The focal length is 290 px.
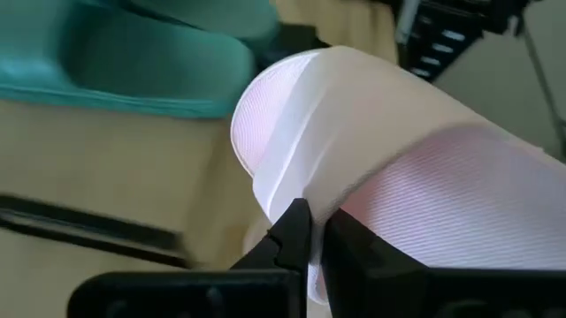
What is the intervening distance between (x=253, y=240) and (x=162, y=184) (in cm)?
13.8

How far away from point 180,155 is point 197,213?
0.083 meters

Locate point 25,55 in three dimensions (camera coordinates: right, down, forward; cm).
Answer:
(-17.1, -7.0, 18.6)

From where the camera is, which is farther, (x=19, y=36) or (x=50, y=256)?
(x=50, y=256)

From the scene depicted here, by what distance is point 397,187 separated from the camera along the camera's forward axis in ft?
0.447

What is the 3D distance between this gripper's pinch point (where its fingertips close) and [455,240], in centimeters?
7.6

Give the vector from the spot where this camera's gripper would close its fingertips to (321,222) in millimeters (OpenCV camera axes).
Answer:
(1, -1, -21)

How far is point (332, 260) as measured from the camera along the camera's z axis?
7.6 cm

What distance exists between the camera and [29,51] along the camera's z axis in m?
0.186

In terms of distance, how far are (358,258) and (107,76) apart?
0.785 feet

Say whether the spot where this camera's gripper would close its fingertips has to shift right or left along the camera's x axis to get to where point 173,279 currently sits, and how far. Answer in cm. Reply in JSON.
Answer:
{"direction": "left", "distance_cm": 2.4}

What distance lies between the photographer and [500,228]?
0.127 m

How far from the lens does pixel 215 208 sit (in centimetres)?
37.0

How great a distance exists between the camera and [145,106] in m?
0.226

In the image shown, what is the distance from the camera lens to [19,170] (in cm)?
34.3

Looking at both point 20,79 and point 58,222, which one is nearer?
point 20,79

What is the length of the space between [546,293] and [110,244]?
389mm

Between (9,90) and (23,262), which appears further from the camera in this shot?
(23,262)

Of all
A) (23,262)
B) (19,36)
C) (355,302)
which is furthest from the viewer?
(23,262)

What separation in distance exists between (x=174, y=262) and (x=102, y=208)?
0.366ft

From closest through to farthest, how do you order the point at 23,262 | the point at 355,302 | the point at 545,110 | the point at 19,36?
the point at 355,302 → the point at 19,36 → the point at 23,262 → the point at 545,110

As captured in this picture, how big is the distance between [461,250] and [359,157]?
0.083m

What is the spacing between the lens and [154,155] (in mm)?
381

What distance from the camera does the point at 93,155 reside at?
0.366 meters

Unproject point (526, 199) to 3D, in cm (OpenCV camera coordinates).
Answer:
(10.4, 1.6, 12.2)

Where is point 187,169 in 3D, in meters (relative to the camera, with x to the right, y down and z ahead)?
(-0.131, 0.010, 0.382)

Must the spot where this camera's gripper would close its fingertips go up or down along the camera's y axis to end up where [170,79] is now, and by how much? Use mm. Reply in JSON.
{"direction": "up", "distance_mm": 85}
